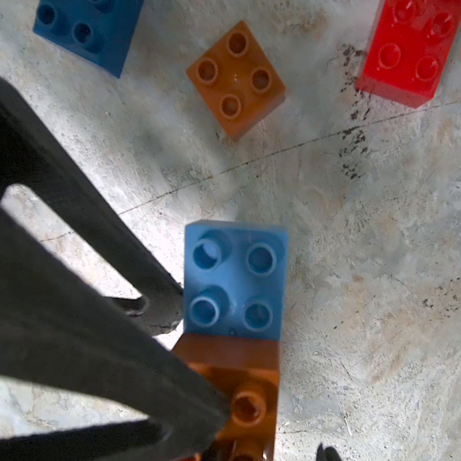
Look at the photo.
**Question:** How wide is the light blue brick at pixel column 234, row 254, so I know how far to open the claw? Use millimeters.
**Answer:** 30

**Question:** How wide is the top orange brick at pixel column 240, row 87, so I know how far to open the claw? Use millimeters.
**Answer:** 31

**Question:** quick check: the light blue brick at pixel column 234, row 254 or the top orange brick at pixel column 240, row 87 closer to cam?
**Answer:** light blue brick

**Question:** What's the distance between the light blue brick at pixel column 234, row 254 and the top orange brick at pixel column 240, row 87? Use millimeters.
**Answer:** 83

